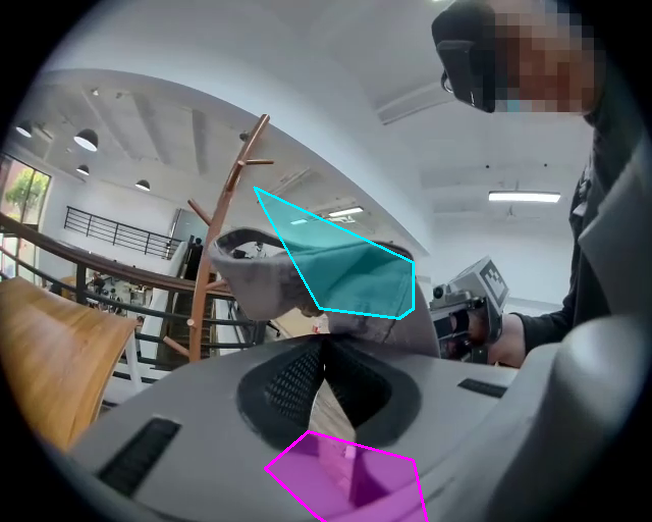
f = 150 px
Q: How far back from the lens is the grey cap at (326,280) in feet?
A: 0.3
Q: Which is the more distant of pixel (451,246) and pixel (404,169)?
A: pixel (451,246)
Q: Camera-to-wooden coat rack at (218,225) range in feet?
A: 1.2
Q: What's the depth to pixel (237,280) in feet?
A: 0.3
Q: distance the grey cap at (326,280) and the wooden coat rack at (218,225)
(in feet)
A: 1.3
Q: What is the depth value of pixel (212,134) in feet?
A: 7.9
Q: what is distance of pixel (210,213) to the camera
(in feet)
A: 15.0
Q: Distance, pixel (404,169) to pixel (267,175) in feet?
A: 11.8
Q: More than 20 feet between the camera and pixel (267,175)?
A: No
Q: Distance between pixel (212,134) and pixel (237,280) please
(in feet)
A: 14.6
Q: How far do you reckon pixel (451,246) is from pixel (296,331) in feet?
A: 11.9
